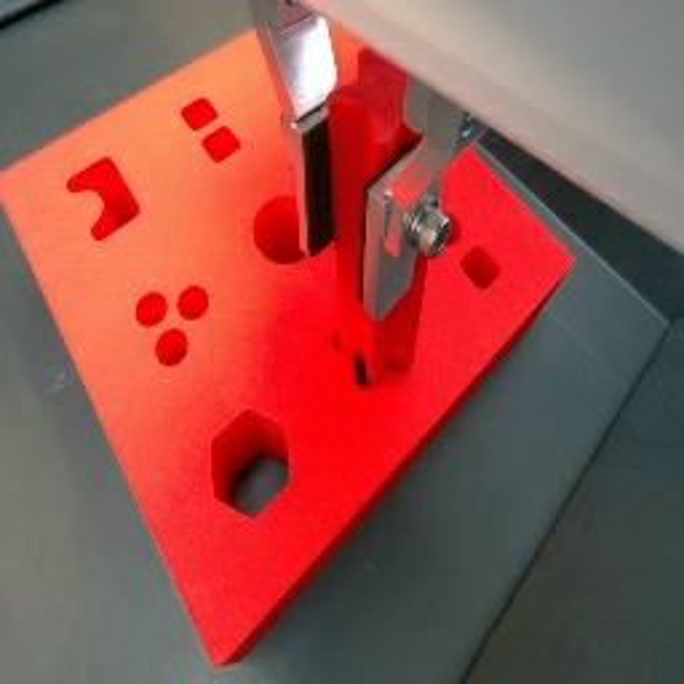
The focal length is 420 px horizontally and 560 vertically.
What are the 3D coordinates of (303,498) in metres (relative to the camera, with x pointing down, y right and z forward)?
(0.049, -0.013, 0.176)

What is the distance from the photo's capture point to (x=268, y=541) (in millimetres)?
168

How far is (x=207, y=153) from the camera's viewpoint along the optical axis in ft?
0.80

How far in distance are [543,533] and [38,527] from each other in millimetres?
266

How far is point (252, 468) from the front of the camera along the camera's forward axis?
22.6 cm

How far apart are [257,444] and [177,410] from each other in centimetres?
4.7

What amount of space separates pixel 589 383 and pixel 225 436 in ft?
0.73

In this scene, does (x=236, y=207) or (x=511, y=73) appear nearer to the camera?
(x=511, y=73)

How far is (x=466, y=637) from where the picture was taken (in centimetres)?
20.4

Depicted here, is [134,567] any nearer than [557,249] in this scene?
Yes

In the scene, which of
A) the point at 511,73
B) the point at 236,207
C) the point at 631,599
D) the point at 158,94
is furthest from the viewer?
the point at 158,94

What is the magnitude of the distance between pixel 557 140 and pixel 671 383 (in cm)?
24.5

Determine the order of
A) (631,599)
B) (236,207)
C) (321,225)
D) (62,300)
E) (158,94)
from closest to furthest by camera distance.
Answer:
(321,225) < (631,599) < (62,300) < (236,207) < (158,94)

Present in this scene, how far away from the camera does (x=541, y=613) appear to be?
0.645 feet

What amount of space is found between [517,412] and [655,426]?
72 mm

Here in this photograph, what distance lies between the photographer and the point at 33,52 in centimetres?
34.0

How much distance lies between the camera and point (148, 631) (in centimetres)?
19.7

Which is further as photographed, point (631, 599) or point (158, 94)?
point (158, 94)

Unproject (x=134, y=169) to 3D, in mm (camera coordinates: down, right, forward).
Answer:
(-73, -113, 235)

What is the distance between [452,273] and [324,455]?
10.1cm

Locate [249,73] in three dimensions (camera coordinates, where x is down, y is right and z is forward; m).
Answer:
(-0.131, -0.055, 0.270)

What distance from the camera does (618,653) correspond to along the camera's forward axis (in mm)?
171

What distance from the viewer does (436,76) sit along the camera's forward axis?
0.07 metres
